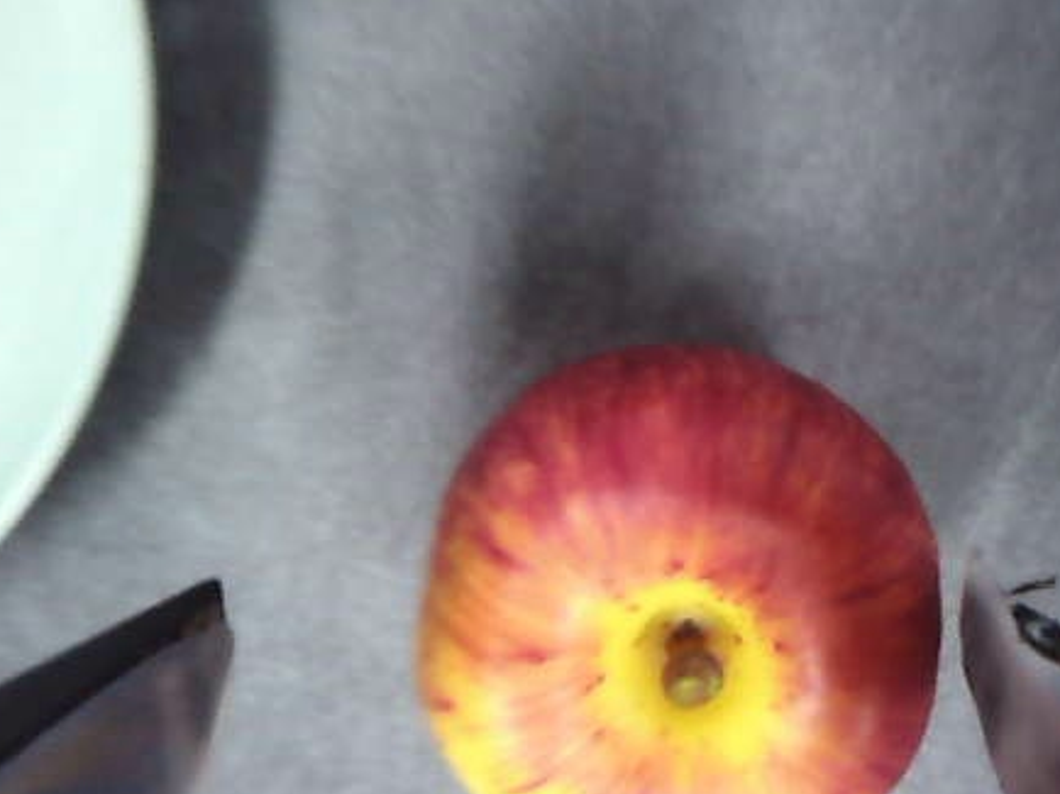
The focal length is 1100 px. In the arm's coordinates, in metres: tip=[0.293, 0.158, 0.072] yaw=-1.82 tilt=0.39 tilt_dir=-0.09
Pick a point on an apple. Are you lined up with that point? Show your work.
Apple: at (687, 611)
Going straight down, the gripper lands at: (604, 612)
Error right in the image ≈ 0.010 m
Error up in the image ≈ 0.001 m
Image right, in the arm's axes = (cos(yaw), sin(yaw)) = (cos(-1.82), sin(-1.82)) = (-0.247, -0.969)
Image up, in the arm's axes = (-sin(yaw), cos(yaw)) = (0.969, -0.247)
Move = error right × image right + error up × image up = 0.010 × (-0.247, -0.969) + 0.001 × (0.969, -0.247) = (-0.002, -0.010) m
New position = tip + move = (0.293, 0.158) + (-0.002, -0.010) = (0.291, 0.148) m
Distance to move = √((-0.002)² + (-0.010)²) = 0.010 m
Lined up (within 0.02 m)? 0.010 < 0.02, so yes
